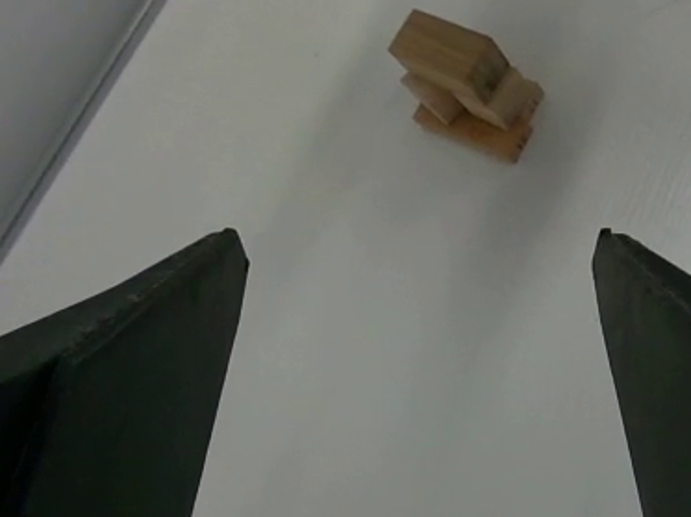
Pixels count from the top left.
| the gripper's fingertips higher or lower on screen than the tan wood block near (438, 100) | lower |
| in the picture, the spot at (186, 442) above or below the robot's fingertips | below |
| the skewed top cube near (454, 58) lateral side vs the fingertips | right |
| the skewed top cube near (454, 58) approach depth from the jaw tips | 22 cm |
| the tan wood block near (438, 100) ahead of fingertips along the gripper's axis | 23 cm |
